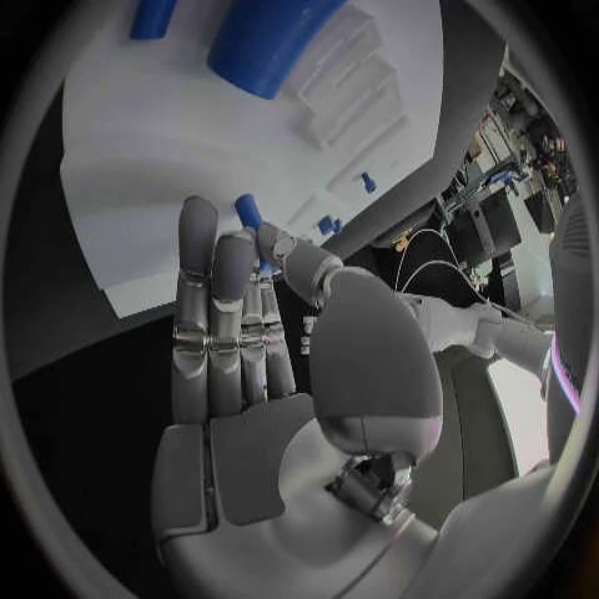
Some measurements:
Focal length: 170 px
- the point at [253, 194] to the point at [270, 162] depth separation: 2.3 cm
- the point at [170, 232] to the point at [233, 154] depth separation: 2.5 cm
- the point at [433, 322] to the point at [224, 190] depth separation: 15.5 cm
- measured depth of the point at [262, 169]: 11.6 cm
